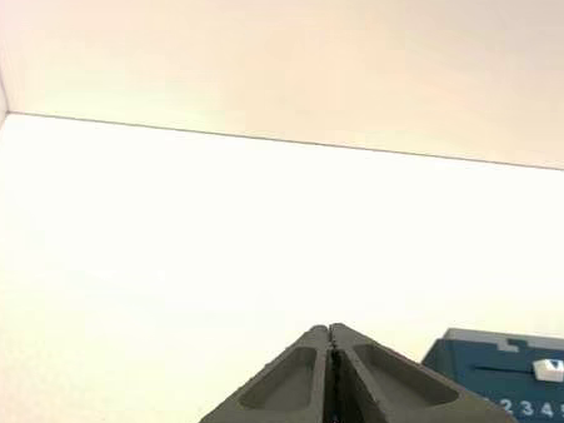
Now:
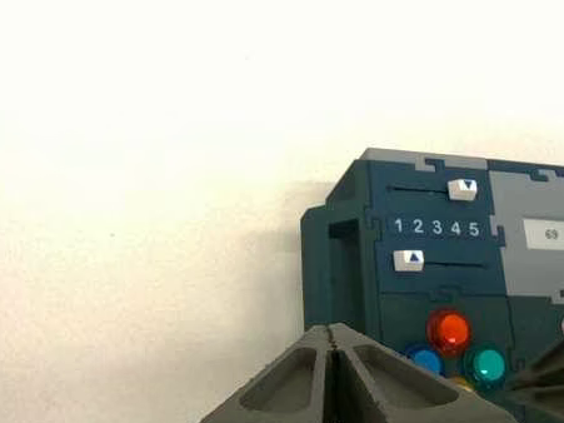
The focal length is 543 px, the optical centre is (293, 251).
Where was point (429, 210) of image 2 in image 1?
[516, 390]
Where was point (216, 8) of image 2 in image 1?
[305, 209]
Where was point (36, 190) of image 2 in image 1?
[137, 364]
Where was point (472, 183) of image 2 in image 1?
[559, 363]
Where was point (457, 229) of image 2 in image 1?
[548, 411]
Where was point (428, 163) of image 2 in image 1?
[511, 343]
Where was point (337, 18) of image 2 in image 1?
[412, 216]
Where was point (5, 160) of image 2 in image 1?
[113, 336]
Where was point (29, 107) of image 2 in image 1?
[139, 290]
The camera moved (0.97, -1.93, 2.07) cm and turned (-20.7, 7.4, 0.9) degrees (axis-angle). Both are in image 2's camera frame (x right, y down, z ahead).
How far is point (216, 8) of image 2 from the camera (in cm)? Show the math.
In image 1: (305, 209)
Lens distortion: small
Corrected for the turn = (305, 209) rotated by (20.7, -7.4, -0.9) degrees = (229, -4)
Shift in x = 229 − 216 = 13 px
Pixels from centre = 229 − 293 = -64 px
Depth = (focal length × move right − pixels from centre × move ahead) ÷ shift = (543 × 0.97 − (-64) × 2.07) ÷ 13 = (526.71 − (-132.48)) ÷ 13 = 659.19 ÷ 13 = 50.7 cm
